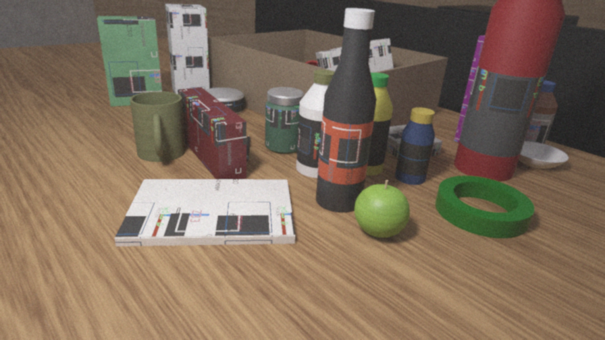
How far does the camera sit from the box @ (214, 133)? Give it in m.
It's roughly 0.531 metres from the lens.
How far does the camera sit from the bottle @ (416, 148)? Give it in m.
It's roughly 0.557 metres from the lens.
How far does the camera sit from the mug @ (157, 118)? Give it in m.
It's roughly 0.553 metres from the lens.
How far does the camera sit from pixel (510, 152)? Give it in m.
It's roughly 0.587 metres from the lens.
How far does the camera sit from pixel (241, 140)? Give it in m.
It's roughly 0.541 metres from the lens.
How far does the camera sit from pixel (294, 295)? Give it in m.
It's roughly 0.375 metres from the lens.
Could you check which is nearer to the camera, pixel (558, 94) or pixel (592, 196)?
Pretty sure it's pixel (592, 196).
